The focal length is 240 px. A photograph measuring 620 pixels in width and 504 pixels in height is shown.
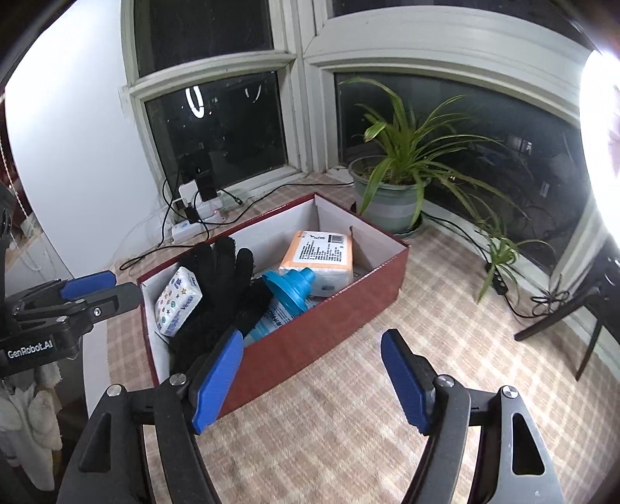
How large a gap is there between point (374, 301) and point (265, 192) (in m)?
0.445

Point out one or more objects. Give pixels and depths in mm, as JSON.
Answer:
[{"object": "blue cap", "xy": [293, 289], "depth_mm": 235}, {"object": "dark red box", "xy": [329, 326], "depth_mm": 245}, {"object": "potted plant", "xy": [391, 194], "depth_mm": 367}, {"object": "black fuzzy glove", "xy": [217, 295], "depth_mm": 264}, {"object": "smaller plant", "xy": [500, 248], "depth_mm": 291}, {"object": "white patterned tissue pack", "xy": [177, 301], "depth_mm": 235}]

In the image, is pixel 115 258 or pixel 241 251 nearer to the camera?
pixel 241 251

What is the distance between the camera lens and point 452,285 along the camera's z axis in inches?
13.54

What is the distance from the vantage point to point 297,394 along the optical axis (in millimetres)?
247

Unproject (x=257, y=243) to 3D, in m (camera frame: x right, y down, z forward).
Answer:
(-0.079, -0.038, 0.347)

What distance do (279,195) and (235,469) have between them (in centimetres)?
56.4

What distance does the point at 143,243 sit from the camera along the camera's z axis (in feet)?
1.476

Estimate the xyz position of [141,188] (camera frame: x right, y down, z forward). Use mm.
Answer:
(-355, -168, 390)

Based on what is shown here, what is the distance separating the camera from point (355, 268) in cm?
36.8

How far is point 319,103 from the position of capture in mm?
530

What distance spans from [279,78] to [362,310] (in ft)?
2.025

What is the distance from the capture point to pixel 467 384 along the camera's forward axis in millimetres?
227

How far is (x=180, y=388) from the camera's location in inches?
2.65

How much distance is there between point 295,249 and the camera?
0.303 meters

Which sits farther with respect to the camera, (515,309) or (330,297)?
(515,309)

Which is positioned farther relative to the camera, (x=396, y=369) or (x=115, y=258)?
(x=115, y=258)

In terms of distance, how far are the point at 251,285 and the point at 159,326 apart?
0.415 feet
